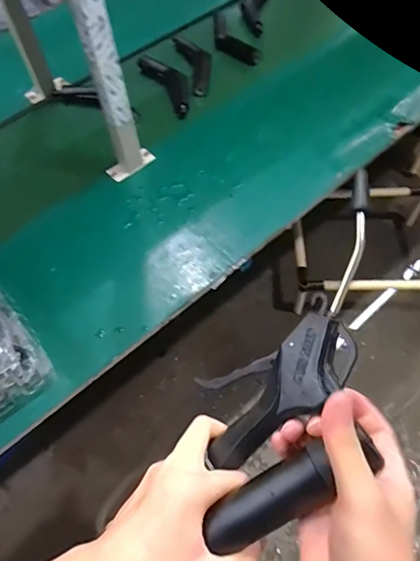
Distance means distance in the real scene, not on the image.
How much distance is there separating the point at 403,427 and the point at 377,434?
112.3 cm

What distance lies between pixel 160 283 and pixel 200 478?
1.600ft

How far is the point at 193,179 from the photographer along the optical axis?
2.886 feet

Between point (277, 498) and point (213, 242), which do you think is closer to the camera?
point (277, 498)

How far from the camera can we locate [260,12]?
114.8cm

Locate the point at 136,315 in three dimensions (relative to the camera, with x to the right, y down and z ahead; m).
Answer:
(-0.124, 0.059, 0.736)

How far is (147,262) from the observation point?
78.4cm

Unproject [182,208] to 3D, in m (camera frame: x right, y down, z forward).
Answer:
(-0.052, -0.139, 0.842)

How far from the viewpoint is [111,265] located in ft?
2.584

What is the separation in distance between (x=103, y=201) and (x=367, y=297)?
98.0 cm

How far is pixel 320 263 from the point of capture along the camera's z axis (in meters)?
1.646

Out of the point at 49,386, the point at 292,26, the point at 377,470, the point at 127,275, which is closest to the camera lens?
the point at 377,470

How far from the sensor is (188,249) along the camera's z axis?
2.601 feet

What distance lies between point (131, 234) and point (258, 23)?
0.712 meters

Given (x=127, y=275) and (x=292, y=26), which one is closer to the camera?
(x=127, y=275)

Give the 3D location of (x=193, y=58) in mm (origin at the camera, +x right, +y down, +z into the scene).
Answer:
(-40, -545, 1065)

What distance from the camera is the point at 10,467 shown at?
1249 mm

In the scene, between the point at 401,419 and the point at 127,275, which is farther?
the point at 401,419

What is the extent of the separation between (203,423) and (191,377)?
1077 millimetres

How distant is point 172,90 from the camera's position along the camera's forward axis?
1.006 m

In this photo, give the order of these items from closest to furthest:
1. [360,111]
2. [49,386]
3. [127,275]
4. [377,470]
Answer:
1. [377,470]
2. [49,386]
3. [127,275]
4. [360,111]

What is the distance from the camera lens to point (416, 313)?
147.5 cm

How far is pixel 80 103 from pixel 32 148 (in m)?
0.155
